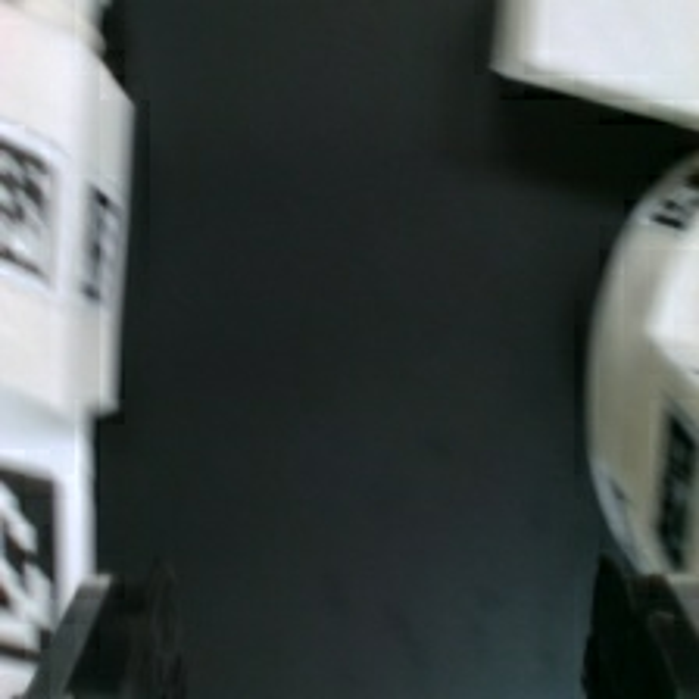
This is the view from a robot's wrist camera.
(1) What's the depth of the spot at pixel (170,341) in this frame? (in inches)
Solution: 7.3
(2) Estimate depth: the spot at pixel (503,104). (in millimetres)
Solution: 178
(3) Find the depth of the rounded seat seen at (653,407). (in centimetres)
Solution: 16.0
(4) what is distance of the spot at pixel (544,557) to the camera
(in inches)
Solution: 8.0
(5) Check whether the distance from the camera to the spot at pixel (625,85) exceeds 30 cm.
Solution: no
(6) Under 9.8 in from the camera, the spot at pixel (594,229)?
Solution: yes
